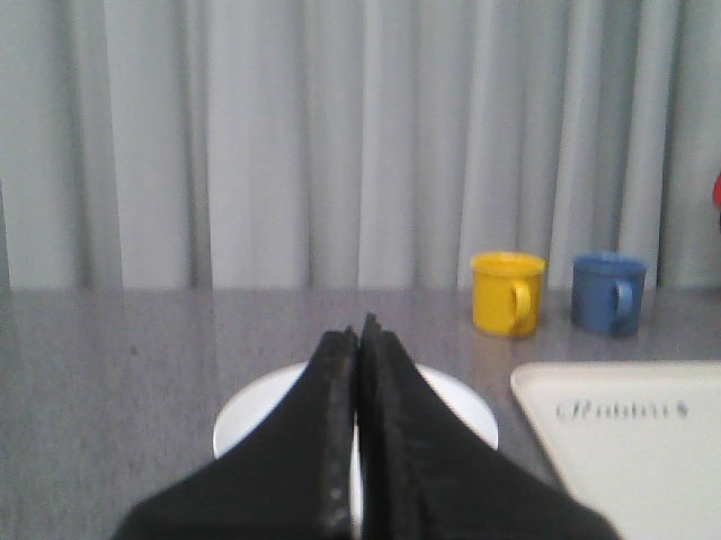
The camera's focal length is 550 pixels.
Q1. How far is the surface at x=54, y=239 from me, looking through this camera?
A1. Close to 73.4 cm.

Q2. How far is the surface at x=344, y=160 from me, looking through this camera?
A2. Close to 72.8 cm.

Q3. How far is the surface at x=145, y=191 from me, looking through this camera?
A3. Close to 72.3 cm.

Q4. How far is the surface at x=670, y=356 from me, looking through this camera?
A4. Close to 52.1 cm.

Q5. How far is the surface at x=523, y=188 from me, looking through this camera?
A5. Close to 74.5 cm.

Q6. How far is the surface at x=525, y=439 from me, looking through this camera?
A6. Close to 37.9 cm.

